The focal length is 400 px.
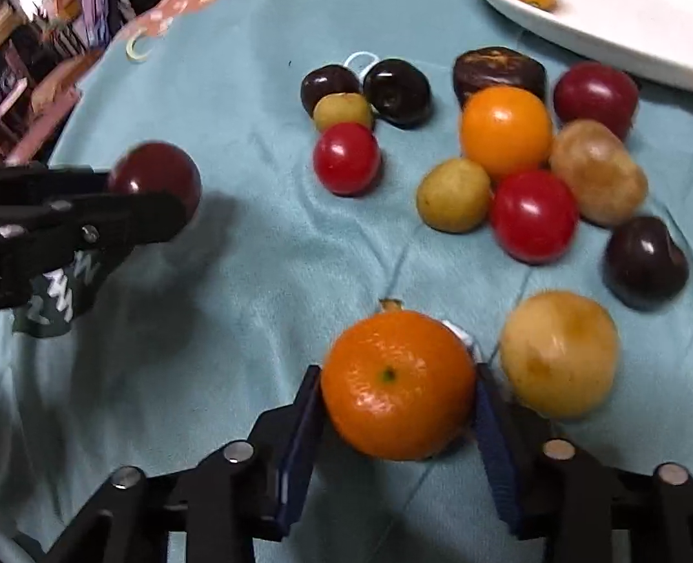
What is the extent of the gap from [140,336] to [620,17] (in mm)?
339

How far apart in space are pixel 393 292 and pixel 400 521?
79 millimetres

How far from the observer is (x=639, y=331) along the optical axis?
0.107 metres

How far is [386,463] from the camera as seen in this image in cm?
11.7

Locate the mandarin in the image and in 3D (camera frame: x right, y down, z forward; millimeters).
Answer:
(398, 384), at (13, 26, 96)

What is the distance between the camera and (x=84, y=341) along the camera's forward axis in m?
0.174

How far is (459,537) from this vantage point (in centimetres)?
9.9

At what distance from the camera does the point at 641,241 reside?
0.100 m

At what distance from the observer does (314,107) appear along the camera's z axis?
184mm

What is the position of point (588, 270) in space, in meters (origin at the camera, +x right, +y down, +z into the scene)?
(0.084, -0.004, 0.121)

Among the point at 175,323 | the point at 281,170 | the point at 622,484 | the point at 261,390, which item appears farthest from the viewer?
the point at 281,170

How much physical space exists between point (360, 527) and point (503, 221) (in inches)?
4.34

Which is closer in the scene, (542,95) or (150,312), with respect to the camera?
(542,95)

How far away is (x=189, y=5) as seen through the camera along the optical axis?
1.113ft

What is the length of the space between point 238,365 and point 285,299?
1.21 inches

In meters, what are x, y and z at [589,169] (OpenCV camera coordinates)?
(0.080, -0.038, 0.111)

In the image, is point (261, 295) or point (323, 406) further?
point (261, 295)

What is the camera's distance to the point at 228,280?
16.3cm

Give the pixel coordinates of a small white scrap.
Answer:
(462, 334)

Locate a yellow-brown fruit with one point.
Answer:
(558, 354)
